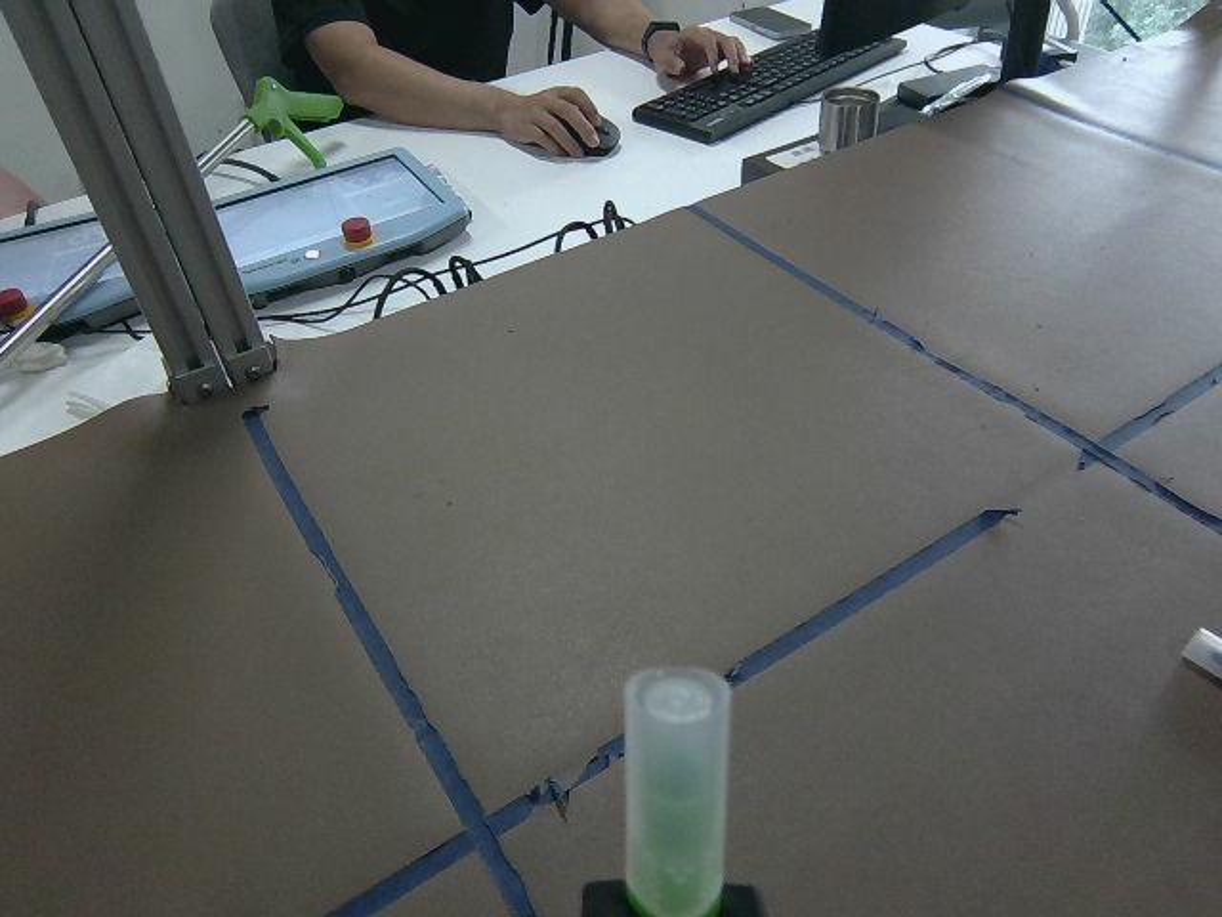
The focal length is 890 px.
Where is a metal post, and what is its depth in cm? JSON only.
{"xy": [146, 191], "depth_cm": 50.6}
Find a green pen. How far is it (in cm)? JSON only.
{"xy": [676, 793], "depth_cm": 13.3}
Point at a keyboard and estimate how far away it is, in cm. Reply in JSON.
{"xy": [766, 75], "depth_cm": 121.1}
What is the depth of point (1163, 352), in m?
0.57
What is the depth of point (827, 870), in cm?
34.6
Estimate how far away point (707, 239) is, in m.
0.73
